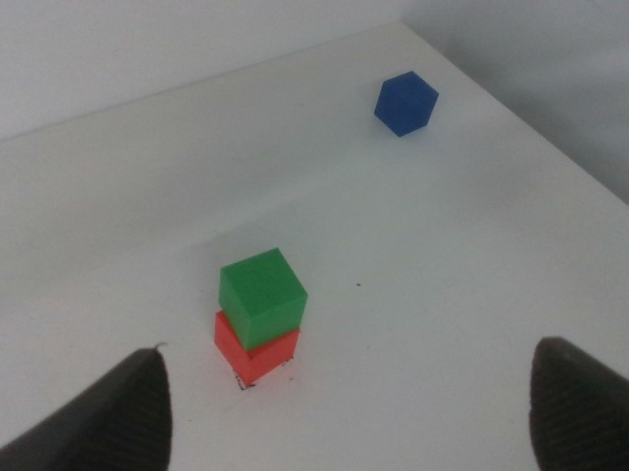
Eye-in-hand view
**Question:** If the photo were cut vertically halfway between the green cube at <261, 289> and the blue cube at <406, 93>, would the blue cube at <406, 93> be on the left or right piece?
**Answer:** right

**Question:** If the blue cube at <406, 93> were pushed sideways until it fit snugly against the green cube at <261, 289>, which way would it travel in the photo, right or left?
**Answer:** left

